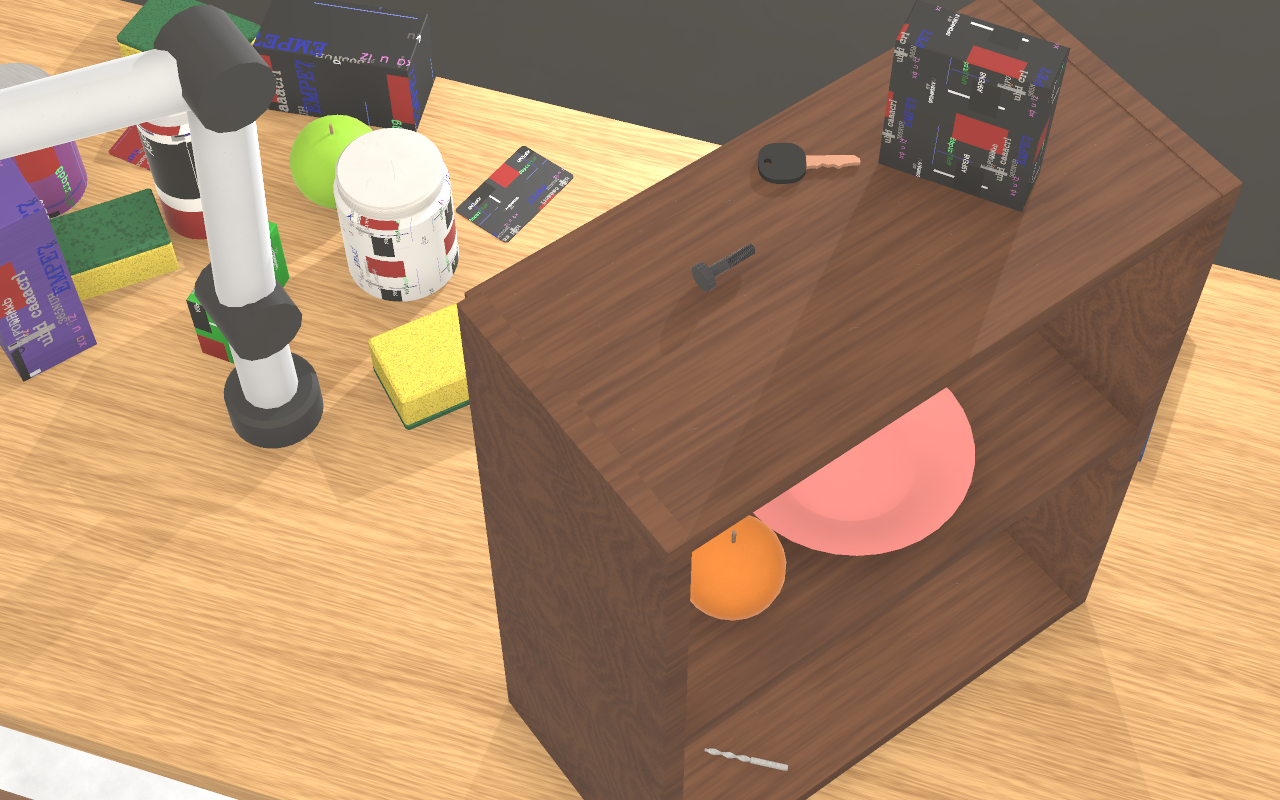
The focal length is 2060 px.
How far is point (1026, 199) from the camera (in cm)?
104.3
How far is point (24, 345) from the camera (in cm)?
150.9
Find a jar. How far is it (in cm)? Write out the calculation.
Location: (396, 214)
Edges: (380, 129), (414, 299)
Size in pixels = √((414 - 380)² + (299 - 129)²) = 173 px
Real size ≈ 13.3 cm
Depth = focal length × real size / size in pixels = 2060 × 13.3 / 173 = 158.4 cm
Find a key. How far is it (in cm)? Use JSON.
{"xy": [795, 162], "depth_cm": 105.8}
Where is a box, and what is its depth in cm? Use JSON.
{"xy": [348, 61], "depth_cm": 161.6}
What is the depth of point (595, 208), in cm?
162.9
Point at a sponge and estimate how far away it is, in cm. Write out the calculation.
Location: (115, 244)
Edges: (101, 203), (128, 285)
Size in pixels = √((128 - 101)² + (285 - 203)²) = 86 px
Real size ≈ 6.6 cm
Depth = focal length × real size / size in pixels = 2060 × 6.6 / 86 = 158.1 cm
